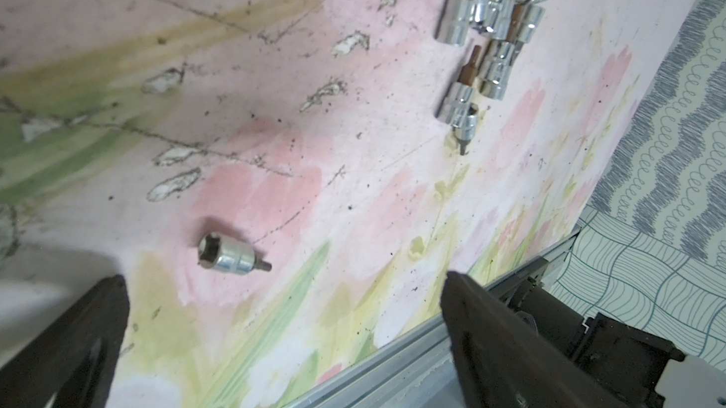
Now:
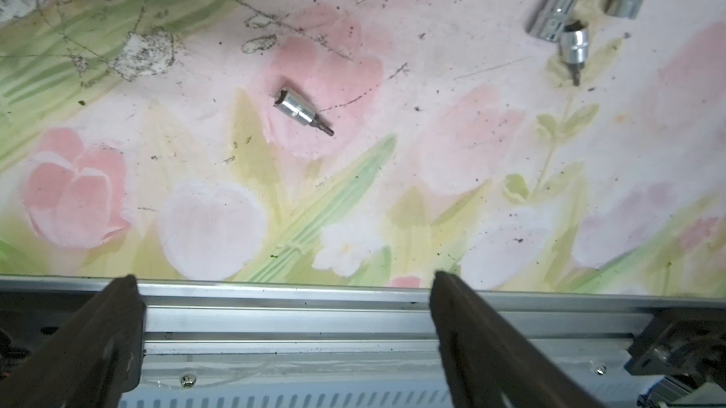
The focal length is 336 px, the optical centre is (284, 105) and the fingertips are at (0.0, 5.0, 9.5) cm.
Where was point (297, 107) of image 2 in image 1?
[235, 257]
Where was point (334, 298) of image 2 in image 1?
out of view
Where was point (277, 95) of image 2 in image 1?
[199, 244]
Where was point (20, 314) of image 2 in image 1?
out of view
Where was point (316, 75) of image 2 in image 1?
[251, 203]
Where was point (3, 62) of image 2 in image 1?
out of view
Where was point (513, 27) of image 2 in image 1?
[426, 113]
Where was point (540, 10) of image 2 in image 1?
[445, 96]
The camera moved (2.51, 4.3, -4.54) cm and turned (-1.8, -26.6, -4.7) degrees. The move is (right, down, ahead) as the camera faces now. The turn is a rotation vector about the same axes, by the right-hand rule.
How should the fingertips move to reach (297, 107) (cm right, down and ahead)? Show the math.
In image 1: (235, 257)
Lens distortion: small
With the camera's turn undone = (235, 257) rotated by (1.8, 26.6, 4.7) degrees = (382, 251)
Shift in y = 251 − 107 = 144 px
Pixels from centre = 251 − 105 = 146 px
Depth = (focal length × move down − pixels from centre × move ahead) ÷ shift = (336 × 4.3 − 146 × (-4.54)) ÷ 144 = (1444.8 − (-662.84)) ÷ 144 = 2107.64 ÷ 144 = 14.6 cm
Right of the camera = (x − centre x) × depth ÷ focal length = (297 − 284) × 14.6 ÷ 336 = 0.6 cm
Down from the camera = (y − centre y) × depth ÷ focal length = (107 − 105) × 14.6 ÷ 336 = 0.1 cm
Offset = (right, down, depth) − fingertips = (0.6, 0.1, 14.6) − (0.0, 5.0, 9.5) = (0.6, -4.9, 5.1) cm
Would the fingertips close on that exact spot? no
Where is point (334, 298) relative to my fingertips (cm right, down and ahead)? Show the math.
In image 1: out of view, so can't triangulate
Estimated depth ≈ 22.1 cm
Right of the camera ≈ 3.3 cm
Down from the camera ≈ 11.9 cm
Offset = (right, down, depth) − fingertips = (3.3, 11.9, 22.1) − (0.0, 5.0, 9.5) = (3.3, 6.9, 12.6) cm
Would the fingertips close on that exact spot? no
